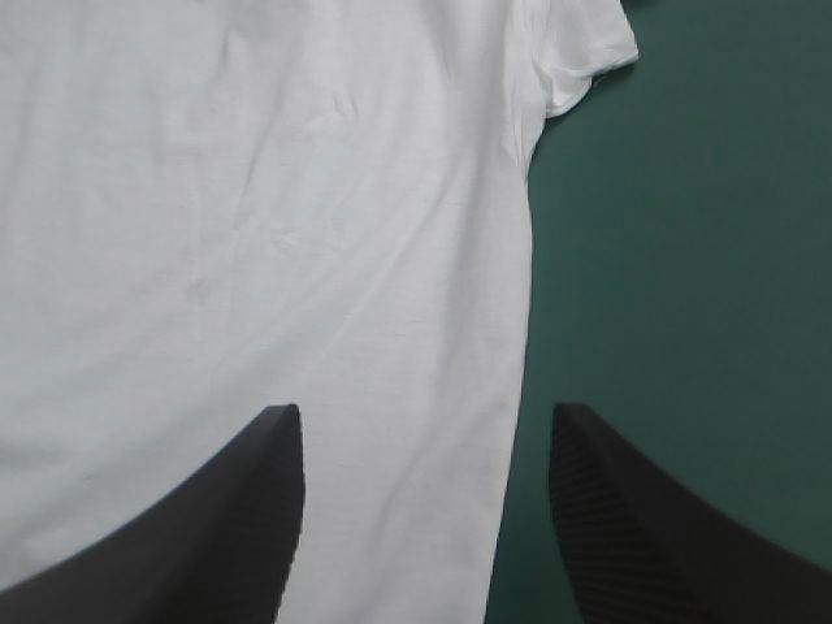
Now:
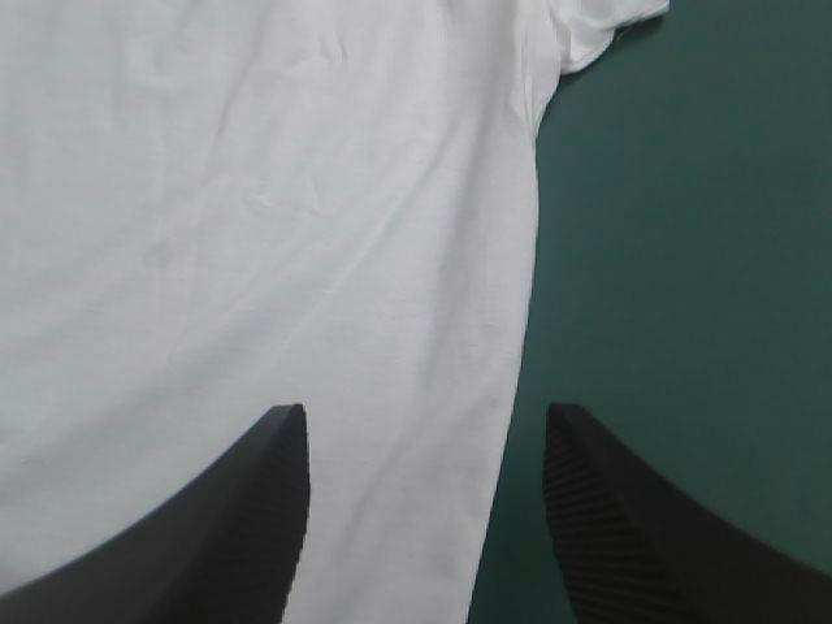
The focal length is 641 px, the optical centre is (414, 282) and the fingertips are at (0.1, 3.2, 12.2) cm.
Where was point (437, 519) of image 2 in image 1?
[455, 513]
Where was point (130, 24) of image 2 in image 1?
[165, 89]
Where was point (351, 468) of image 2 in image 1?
[377, 471]
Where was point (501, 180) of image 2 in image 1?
[498, 212]
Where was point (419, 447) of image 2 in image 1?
[436, 450]
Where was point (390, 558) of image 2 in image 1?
[415, 549]
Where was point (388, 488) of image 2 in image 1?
[410, 487]
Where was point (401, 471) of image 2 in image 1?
[421, 471]
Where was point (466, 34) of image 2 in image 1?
[461, 87]
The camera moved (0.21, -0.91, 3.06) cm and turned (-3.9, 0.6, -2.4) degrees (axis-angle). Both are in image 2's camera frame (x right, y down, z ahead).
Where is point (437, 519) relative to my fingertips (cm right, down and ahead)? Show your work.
In image 1: (455, 513)
Lens distortion: small
With the camera's turn undone = (455, 513) rotated by (3.9, -0.6, 2.4) degrees = (439, 466)
Disparity in y = 466 − 519 = -53 px
Pixels from centre = 466 − 282 = 184 px
Depth = (focal length × move down − pixels from centre × move ahead) / disparity = (641 × (-0.91) − 184 × 3.06) / (-53) = (-583.31 − 563.04) / (-53) = -1146.35 / (-53) = 21.6 cm
Right of the camera = (x − centre x) × depth / focal length = (437 − 414) × 21.6 / 641 = 0.8 cm
Down from the camera = (y − centre y) × depth / focal length = (519 − 282) × 21.6 / 641 = 8.0 cm
From the fingertips = (right, down, depth) − fingertips = (0.8, 8.0, 21.6) − (0.1, 3.2, 12.2) = (0.7, 4.8, 9.4) cm
Between the fingers? no
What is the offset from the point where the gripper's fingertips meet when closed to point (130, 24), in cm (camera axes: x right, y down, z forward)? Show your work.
In image 1: (165, 89)
Lens distortion: small
With the camera's turn undone = (165, 89) rotated by (3.9, -0.6, 2.4) degrees = (161, 29)
Disparity in x = 161 − 130 = 31 px
Pixels from centre = 161 − 414 = -253 px
Depth = (focal length × move right − pixels from centre × move ahead) / disparity = (641 × 0.21 − (-253) × 3.06) / 31 = (134.61 − (-774.18)) / 31 = 908.79 / 31 = 29.3 cm
Right of the camera ≈ -12.8 cm
Down from the camera ≈ -11.7 cm
From the fingertips = (right, down, depth) − fingertips = (-12.8, -11.7, 29.3) − (0.1, 3.2, 12.2) = (-12.9, -14.9, 17.1) cm
Between the fingers? no
